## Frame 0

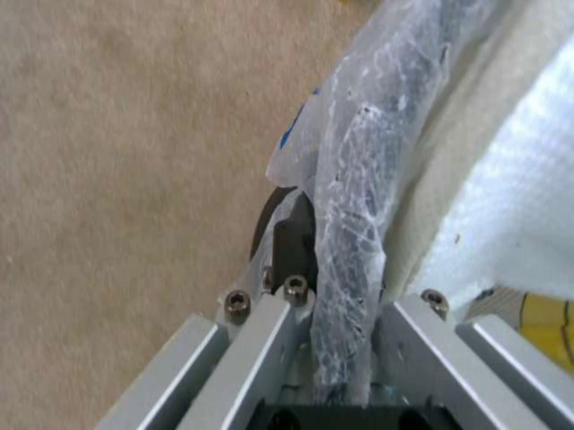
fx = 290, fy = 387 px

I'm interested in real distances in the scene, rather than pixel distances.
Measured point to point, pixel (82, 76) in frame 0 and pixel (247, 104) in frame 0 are 27.0 cm apart.
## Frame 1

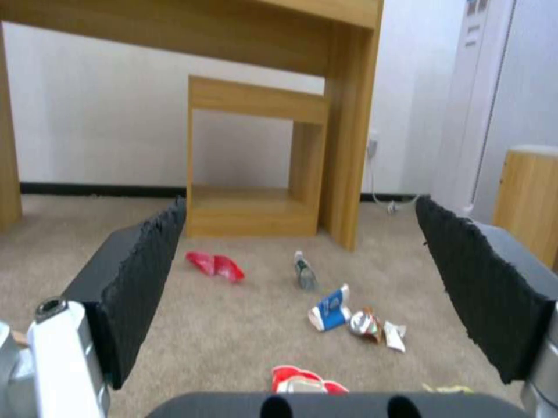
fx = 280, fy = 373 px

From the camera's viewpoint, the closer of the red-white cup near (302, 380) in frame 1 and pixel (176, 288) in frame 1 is the red-white cup near (302, 380) in frame 1.
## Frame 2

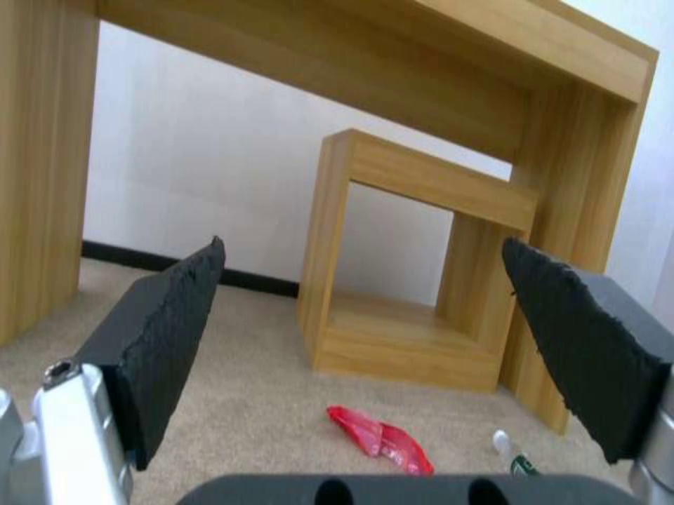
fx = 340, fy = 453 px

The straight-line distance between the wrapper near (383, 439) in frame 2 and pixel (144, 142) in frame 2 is 106.9 cm.
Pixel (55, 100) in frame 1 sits 131.9 cm from the camera.
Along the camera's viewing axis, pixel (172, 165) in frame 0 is 47.2 cm out.
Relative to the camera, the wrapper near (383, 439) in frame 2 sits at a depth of 67.0 cm.
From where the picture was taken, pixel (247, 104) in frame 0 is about 53.9 cm away.
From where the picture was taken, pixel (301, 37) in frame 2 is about 97.6 cm away.
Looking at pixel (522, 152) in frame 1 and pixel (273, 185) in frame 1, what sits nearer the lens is pixel (522, 152) in frame 1.
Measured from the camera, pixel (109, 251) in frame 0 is 41.7 cm away.
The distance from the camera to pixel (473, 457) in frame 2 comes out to 75.2 cm.
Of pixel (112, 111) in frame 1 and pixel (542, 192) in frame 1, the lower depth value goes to pixel (542, 192) in frame 1.
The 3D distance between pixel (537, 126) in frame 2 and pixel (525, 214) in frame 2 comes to 29.4 cm.
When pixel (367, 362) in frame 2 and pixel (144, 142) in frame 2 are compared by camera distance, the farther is pixel (144, 142) in frame 2.
